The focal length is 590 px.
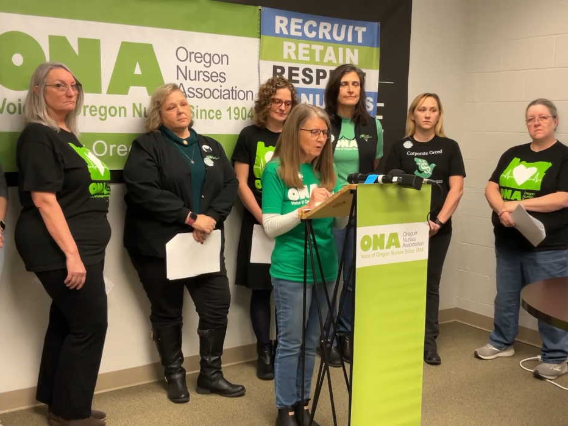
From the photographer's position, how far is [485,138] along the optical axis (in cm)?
424

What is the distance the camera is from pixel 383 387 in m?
2.17

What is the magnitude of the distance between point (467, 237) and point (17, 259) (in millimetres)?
3041

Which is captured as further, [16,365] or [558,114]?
[558,114]

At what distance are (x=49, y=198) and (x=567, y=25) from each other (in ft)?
10.5

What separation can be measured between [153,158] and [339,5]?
63.7 inches

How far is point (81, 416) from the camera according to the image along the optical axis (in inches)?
107

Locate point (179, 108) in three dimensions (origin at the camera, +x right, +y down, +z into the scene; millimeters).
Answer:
(-518, -521, 2984)

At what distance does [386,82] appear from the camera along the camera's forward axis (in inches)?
157

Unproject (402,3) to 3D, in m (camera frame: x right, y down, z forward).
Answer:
(0.80, -1.41, 3.98)

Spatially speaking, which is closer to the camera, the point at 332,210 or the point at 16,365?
the point at 332,210

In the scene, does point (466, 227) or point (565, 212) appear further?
point (466, 227)

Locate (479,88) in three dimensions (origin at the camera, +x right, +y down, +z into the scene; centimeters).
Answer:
(143, -91, 429)

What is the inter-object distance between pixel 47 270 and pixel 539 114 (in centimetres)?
273

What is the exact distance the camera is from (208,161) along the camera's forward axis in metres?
3.08

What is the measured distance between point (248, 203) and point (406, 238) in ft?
4.35

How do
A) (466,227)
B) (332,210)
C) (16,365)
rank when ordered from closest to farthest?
(332,210) → (16,365) → (466,227)

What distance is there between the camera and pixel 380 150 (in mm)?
3608

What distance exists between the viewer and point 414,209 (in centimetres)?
217

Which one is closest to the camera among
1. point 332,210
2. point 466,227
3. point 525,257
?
point 332,210

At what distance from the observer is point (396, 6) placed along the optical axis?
396 centimetres

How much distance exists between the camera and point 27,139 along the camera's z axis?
8.29 ft

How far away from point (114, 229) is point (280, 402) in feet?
4.18
